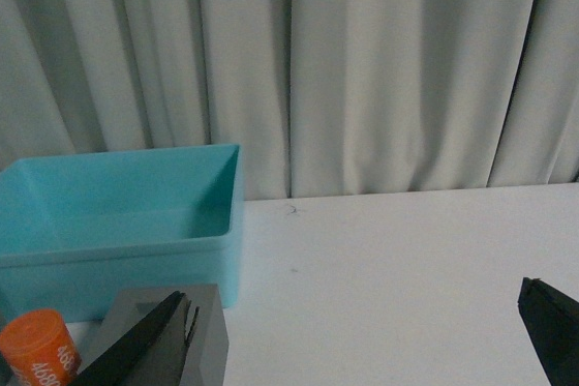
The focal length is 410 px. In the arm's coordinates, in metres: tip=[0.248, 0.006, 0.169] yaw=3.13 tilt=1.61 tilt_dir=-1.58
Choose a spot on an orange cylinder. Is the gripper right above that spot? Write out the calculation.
Orange cylinder: pixel (36, 345)
Going straight down, the gripper lands: below the image
Offset right in the image ≈ -0.229 m
Offset up in the image ≈ 0.155 m
Image right, in the arm's axes = (cos(yaw), sin(yaw)) = (cos(3.13), sin(3.13)) = (-1.000, 0.012)
Image up, in the arm's axes = (-sin(yaw), cos(yaw)) = (-0.012, -1.000)
Move = offset right × image right + offset up × image up = -0.229 × (-1.000, 0.012) + 0.155 × (-0.012, -1.000) = (0.227, -0.158) m
Goal = tip + move = (0.248, 0.006) + (0.227, -0.158) = (0.475, -0.152) m
Length of the move = √(0.227² + (-0.158)²) = 0.277 m
Lined up (within 0.02 m)? 0.277 ≥ 0.02, so no
